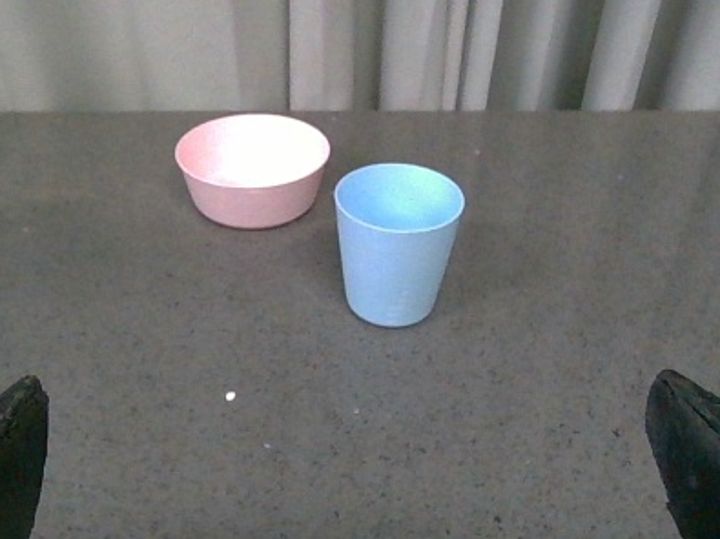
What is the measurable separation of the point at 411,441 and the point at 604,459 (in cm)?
10.0

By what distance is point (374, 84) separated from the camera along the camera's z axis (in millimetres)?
743

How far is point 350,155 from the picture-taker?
26.09 inches

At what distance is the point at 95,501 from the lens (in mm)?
351

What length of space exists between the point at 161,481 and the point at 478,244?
29.6 centimetres

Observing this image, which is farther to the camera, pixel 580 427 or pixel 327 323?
pixel 327 323

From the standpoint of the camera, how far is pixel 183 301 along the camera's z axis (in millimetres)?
480

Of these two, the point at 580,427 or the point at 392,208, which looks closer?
the point at 580,427

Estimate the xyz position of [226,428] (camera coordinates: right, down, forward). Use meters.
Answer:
(-0.073, 0.087, 0.394)

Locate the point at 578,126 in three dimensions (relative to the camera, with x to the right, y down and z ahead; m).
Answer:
(0.215, -0.143, 0.736)

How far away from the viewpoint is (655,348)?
1.544 ft

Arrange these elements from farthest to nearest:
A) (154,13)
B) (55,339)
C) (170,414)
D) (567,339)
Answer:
(154,13)
(567,339)
(55,339)
(170,414)

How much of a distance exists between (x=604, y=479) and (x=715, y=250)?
257 millimetres

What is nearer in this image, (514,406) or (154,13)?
(514,406)

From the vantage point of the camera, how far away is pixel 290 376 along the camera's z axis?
0.430m

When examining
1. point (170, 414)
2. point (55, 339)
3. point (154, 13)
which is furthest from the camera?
point (154, 13)

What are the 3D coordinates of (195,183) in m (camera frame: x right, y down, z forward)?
(-0.125, -0.066, 0.540)

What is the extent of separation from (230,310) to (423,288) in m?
0.127

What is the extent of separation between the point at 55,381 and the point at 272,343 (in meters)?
0.131

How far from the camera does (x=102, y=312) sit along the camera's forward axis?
46.7 centimetres

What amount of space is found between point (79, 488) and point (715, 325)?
1.309 feet

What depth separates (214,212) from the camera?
1.806ft

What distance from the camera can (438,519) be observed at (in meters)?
0.359
